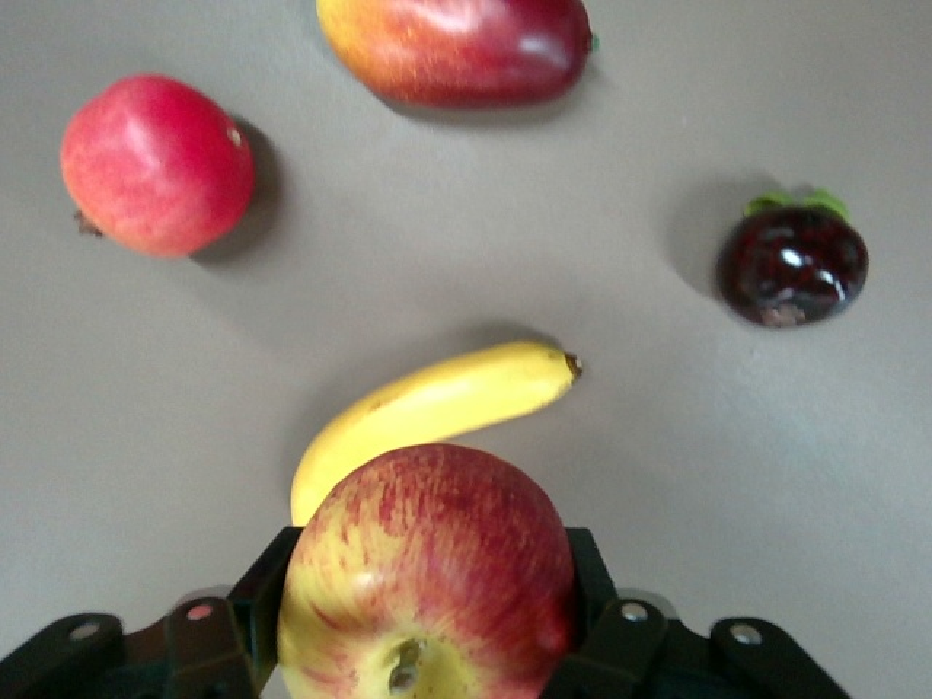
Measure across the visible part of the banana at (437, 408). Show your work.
Physical size: about 15.7 cm
Endpoints: (293, 480), (558, 349)
Apparent size = sqrt((558 - 293)^2 + (480 - 349)^2) = 296 px
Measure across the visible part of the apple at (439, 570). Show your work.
Physical size: about 6.3 cm
Endpoints: (287, 570), (573, 570)
Apparent size = 573 - 287 = 286 px
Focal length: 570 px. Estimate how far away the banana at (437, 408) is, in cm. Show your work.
Distance from the camera = focal length * physical size / apparent size = 570 * 15.7 / 296 = 30.2 cm
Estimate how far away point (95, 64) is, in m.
0.291
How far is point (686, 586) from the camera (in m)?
0.337
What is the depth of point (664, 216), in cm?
29.0
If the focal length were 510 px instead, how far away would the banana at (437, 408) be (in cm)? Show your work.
Distance from the camera = focal length * physical size / apparent size = 510 * 15.7 / 296 = 27.1 cm
